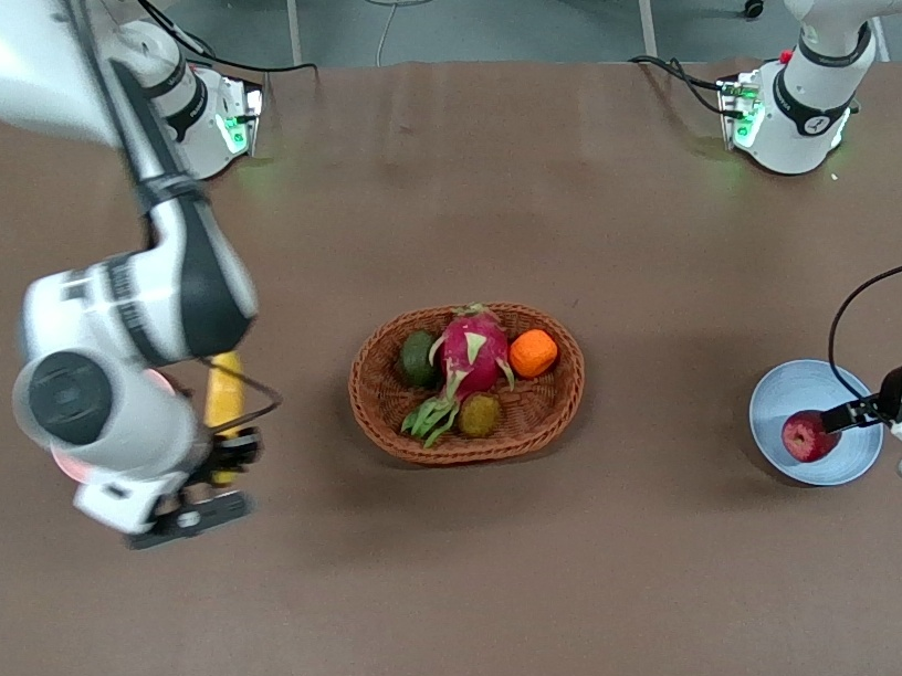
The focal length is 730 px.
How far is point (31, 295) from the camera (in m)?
0.57
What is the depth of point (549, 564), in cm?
104.8
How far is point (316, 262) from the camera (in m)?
1.24
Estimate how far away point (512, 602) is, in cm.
103.2
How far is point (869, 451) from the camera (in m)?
1.08
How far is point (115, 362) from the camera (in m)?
0.55
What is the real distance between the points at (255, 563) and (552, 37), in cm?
210.4
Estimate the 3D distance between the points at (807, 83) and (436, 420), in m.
0.77
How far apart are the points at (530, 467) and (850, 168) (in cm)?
78.1
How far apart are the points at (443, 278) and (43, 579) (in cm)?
74.8
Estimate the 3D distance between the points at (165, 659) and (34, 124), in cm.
72.0
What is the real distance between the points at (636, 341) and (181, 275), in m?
0.77
